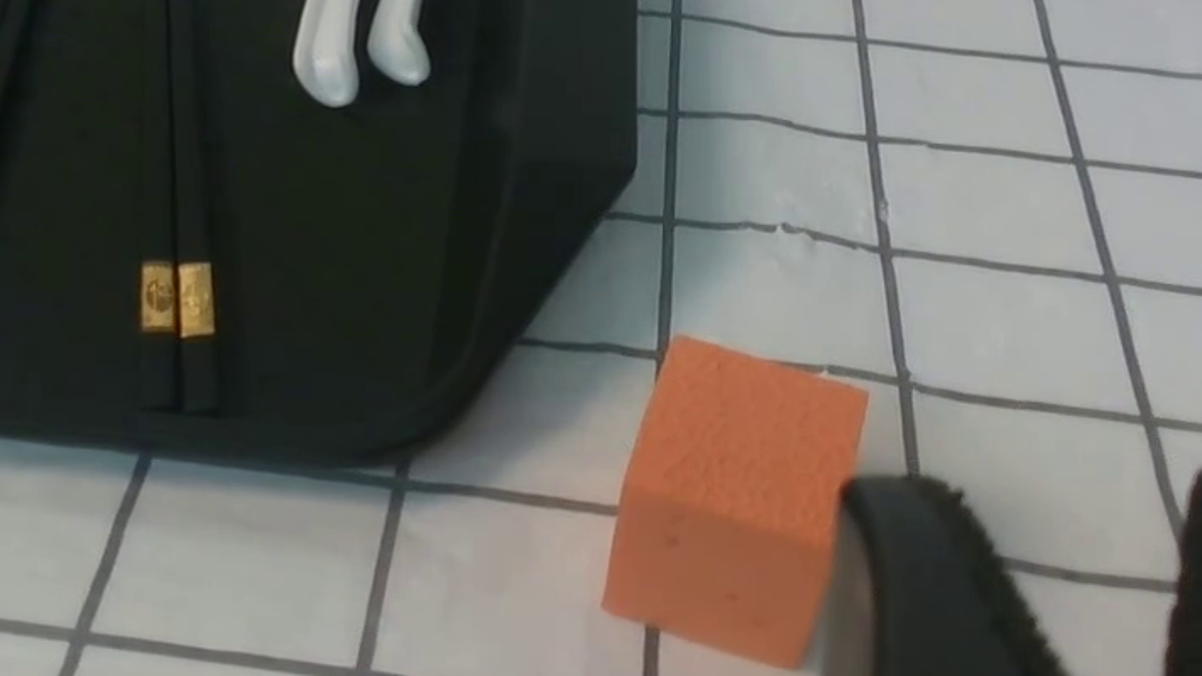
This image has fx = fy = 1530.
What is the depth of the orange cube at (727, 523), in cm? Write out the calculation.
Actual size ≈ 5.0 cm
Opposite edges: (693, 642), (774, 361)
Size in the image = √((774 − 693)² + (642 − 361)²) = 292 px
Depth = focal length × actual size ÷ size in the image = 1530 × 5.0 ÷ 292 = 26.2 cm
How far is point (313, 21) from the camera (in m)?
0.372
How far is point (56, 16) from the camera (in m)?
0.388
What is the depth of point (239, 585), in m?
0.270
